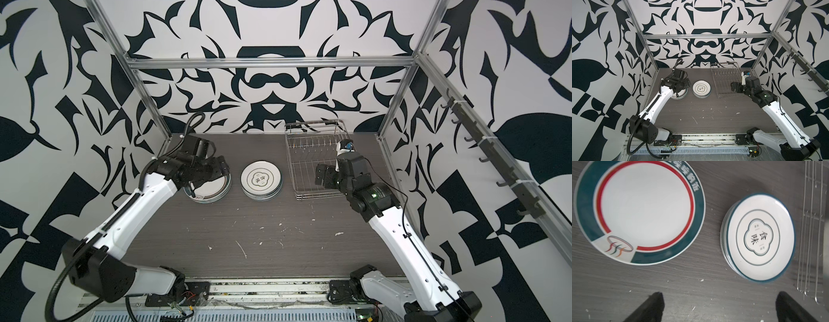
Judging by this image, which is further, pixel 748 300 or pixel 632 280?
pixel 748 300

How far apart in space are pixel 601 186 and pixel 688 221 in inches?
6.03

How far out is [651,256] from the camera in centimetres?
24.9

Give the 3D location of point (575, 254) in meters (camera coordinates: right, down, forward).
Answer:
(-0.218, 0.019, 0.270)

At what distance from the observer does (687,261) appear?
1.001 ft

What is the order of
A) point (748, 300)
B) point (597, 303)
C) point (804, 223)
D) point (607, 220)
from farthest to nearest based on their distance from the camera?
point (804, 223), point (748, 300), point (597, 303), point (607, 220)

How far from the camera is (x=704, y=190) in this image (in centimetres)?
30.3

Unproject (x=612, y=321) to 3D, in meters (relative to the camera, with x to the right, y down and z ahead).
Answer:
(-0.158, 0.133, 0.287)

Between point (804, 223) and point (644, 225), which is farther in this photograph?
point (804, 223)

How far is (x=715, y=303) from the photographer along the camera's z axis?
1.057ft

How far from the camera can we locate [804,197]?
36.0cm

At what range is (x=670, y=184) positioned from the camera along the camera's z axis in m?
0.26

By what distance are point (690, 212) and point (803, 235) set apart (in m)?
0.35

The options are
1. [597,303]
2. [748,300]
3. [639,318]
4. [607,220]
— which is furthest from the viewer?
[748,300]

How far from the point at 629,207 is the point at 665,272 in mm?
138

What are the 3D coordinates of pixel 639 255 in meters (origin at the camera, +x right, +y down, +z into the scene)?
(-0.102, 0.019, 0.247)

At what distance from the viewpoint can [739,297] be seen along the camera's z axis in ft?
1.09

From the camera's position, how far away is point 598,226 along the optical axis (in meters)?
0.23

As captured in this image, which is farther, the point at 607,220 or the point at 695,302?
the point at 695,302

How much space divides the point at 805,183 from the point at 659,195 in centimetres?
43.2

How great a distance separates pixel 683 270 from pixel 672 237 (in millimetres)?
79

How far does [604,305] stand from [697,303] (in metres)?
0.17

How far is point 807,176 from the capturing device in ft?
1.19
